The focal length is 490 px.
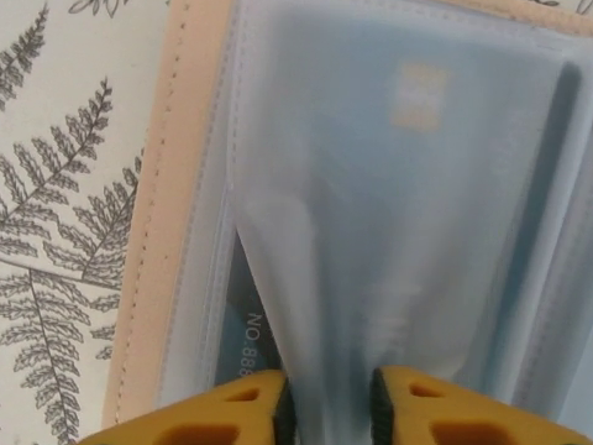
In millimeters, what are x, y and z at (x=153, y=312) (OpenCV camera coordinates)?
(-30, 19, 104)

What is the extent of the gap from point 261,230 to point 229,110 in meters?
0.024

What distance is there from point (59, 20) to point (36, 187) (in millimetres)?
34

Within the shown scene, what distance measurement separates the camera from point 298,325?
9.6 centimetres

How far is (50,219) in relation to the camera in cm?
10.4

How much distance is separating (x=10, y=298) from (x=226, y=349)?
4.8 centimetres

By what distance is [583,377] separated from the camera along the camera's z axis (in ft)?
0.311

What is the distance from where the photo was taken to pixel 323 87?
89 mm

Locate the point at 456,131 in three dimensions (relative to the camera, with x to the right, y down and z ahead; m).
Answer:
(0.029, -0.017, 0.087)

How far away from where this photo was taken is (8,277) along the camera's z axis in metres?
0.108

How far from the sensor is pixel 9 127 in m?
0.102

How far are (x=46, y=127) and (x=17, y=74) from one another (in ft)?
0.038

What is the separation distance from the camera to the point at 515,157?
88mm

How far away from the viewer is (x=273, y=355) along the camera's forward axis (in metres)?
0.101

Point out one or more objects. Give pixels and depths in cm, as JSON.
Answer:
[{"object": "credit card", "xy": [429, 155], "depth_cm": 8.8}, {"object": "card holder", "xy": [188, 167], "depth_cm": 9.8}]
